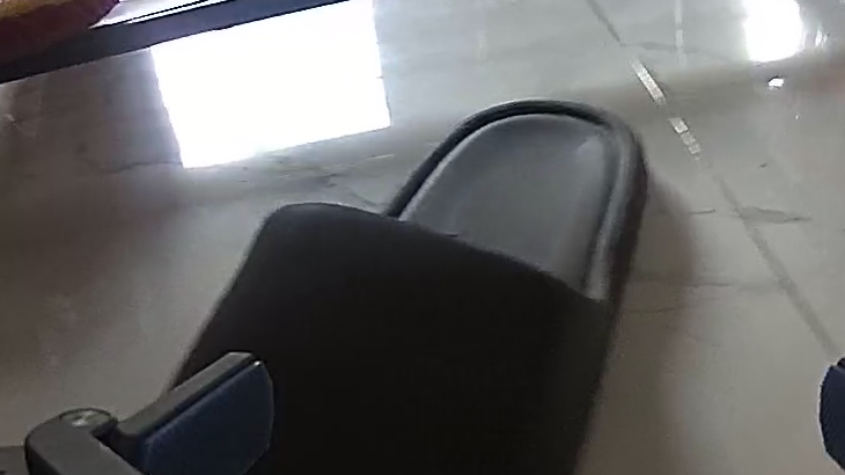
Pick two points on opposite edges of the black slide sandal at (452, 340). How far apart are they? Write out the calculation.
Physical size ≈ 11.0 cm
Opposite edges: (231, 283), (600, 379)
Size in the image = sqrt((600 - 231)^2 + (379 - 283)^2) = 381 px
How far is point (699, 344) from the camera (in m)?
0.29
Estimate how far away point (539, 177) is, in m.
0.33
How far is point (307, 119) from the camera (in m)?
0.41
